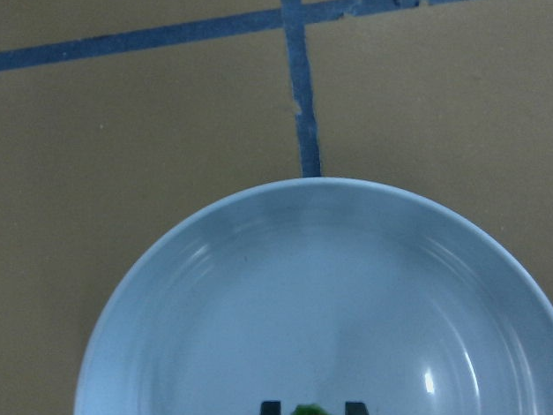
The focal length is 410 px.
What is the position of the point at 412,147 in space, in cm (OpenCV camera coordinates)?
(6.2, -2.7, 18.5)

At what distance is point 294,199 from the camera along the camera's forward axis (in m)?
0.166

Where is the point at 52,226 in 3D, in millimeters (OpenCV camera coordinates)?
(-108, 9, 197)

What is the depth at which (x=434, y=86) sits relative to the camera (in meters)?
0.185

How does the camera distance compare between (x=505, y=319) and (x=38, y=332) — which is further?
(x=38, y=332)

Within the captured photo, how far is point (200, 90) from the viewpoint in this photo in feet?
0.634

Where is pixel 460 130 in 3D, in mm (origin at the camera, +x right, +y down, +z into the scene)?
(83, -35, 183)

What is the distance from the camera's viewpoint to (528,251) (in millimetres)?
179

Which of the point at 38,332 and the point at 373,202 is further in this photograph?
the point at 38,332

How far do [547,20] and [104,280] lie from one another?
236 mm

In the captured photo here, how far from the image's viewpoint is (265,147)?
19.0 cm

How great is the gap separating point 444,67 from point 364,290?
0.352 feet

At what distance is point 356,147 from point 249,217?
6.0 cm

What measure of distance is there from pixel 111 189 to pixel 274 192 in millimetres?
85

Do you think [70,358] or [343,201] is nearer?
[343,201]

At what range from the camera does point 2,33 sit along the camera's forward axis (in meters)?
0.203

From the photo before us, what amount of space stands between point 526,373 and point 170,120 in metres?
0.188

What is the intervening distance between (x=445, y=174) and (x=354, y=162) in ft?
0.135

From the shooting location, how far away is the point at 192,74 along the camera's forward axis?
0.194 metres

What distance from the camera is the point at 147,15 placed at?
19.7cm

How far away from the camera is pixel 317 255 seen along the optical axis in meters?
0.181
